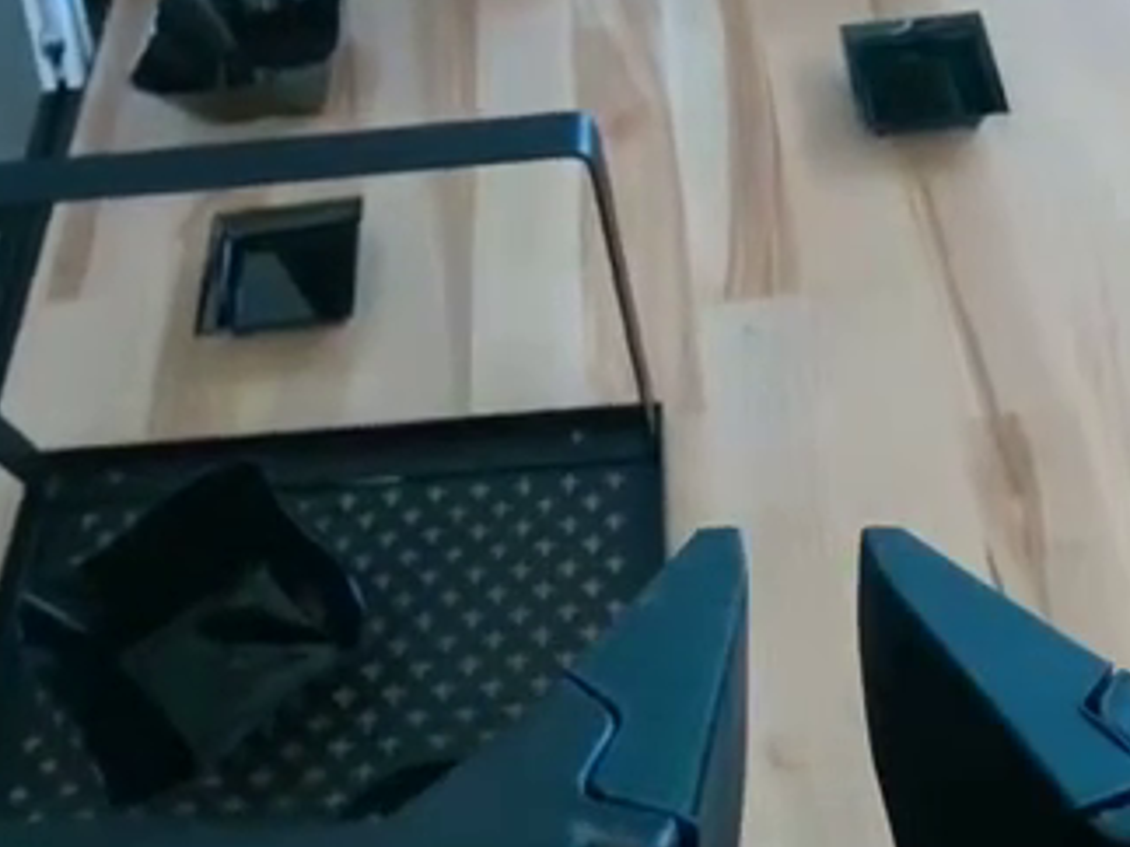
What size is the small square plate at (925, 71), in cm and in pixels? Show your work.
Actual size ≈ 6.1 cm
Edges: (853, 81), (995, 65)
Size in the image = √((995 − 853)² + (81 − 65)²) = 143 px
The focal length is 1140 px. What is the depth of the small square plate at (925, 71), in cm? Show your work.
Distance from the camera = focal length × actual size / size in the image = 1140 × 6.1 / 143 = 48.6 cm
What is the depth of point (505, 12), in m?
0.55
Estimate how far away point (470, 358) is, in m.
0.44
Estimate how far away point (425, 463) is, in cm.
41.2
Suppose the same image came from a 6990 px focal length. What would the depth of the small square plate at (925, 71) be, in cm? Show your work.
Distance from the camera = focal length × actual size / size in the image = 6990 × 6.1 / 143 = 298.2 cm
